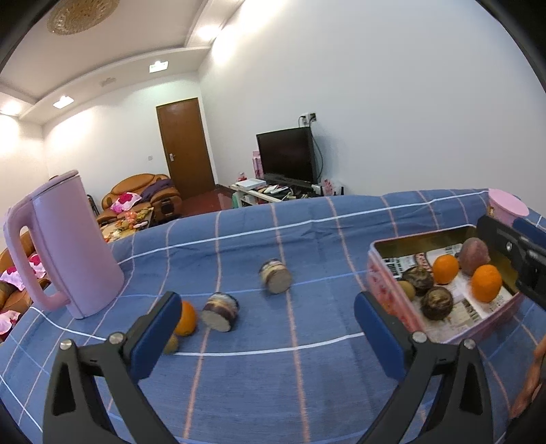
<question>How much more depth does the point at (377, 180) have than the point at (227, 305)? Measure in cm.</question>
<answer>Around 97.5cm</answer>
<question>Quick sanity check: the blue cloth at pixel (307, 383) more than 6cm out from the camera?</question>
<answer>Yes</answer>
<question>is the point at (245, 312) nearer to camera compared to the point at (394, 386)</question>
<answer>No</answer>
<question>The blue cloth at pixel (307, 383) and the point at (188, 133): distance? Measure in cm.</question>
<answer>Around 445.3cm</answer>
<question>Give the depth of the point at (294, 197) relative to the camera. Measure in cm.</question>
<answer>Around 152.1cm</answer>
<question>Is the point at (360, 71) nearer to the camera than the point at (188, 133), or the other way round?</question>
<answer>The point at (360, 71)</answer>
